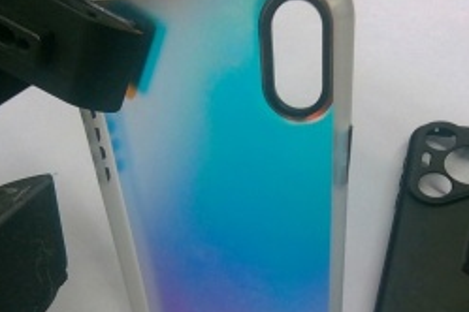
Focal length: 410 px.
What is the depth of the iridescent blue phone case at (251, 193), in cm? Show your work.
Real size ≈ 7.8 cm
Endpoints: (102, 193), (345, 193)
Size in the image = 345 − 102 = 243 px
Depth = focal length × real size ÷ size in the image = 410 × 7.8 ÷ 243 = 13.2 cm
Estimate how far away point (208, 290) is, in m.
0.147
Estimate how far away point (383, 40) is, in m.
0.336
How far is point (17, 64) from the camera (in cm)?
10.2
